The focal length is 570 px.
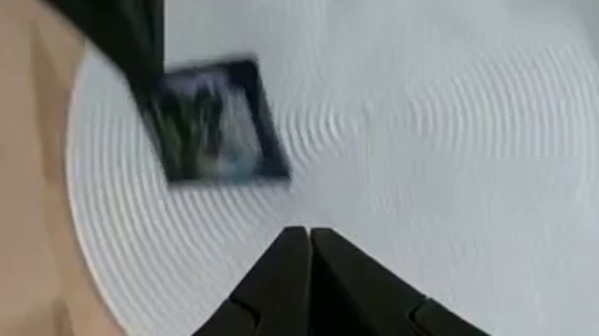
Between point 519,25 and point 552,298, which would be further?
point 519,25

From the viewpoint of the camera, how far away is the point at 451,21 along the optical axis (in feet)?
1.189

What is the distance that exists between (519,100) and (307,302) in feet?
1.021

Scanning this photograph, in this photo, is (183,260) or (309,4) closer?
(183,260)

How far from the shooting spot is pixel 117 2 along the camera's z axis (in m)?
0.235

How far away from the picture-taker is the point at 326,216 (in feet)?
1.092

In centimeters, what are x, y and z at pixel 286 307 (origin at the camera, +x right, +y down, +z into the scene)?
(-0.2, 1.8, 7.1)

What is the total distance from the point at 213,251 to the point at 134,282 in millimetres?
49

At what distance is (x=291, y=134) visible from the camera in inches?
13.53

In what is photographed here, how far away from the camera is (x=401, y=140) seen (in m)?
0.343

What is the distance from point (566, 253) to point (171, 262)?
226mm

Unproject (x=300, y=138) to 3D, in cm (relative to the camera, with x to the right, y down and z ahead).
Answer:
(0.0, -1.8, 34.3)

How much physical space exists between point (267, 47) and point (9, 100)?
172mm

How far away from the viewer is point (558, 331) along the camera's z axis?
0.318 meters

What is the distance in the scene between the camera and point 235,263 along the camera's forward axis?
0.327 m

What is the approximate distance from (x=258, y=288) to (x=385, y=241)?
0.260 m

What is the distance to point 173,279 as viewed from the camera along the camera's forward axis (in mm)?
324

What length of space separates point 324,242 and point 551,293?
0.884ft

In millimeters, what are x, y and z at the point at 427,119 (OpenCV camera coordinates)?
(77, -30, 346)

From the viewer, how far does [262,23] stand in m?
0.362
